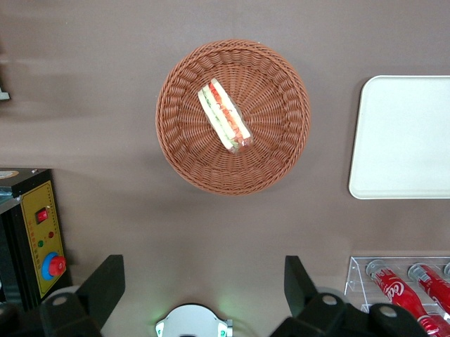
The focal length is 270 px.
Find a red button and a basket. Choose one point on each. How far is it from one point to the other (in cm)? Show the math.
Red button: pixel (55, 265), depth ≈ 60.0 cm
Basket: pixel (281, 154), depth ≈ 55.9 cm
Gap across the image ≈ 54.7 cm
Depth gap = 60.0 − 55.9 = 4.1 cm
Straight-line distance = √(gap across the image² + depth gap²) = √(54.7² + 4.1²) = 54.9 cm
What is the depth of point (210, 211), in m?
0.63
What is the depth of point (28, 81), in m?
0.54
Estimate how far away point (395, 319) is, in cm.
9.0
